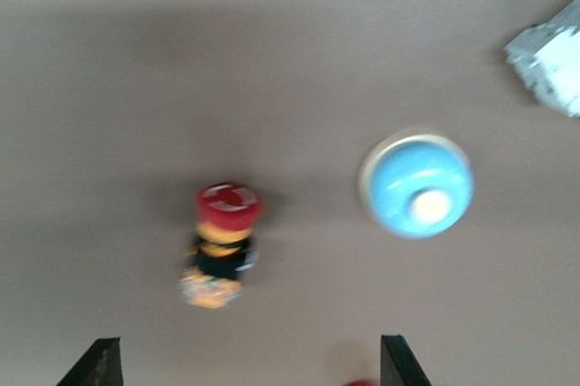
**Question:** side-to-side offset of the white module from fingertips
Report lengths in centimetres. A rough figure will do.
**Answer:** right: 16

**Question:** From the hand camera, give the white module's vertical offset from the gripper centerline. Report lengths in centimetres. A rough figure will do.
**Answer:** up: 11

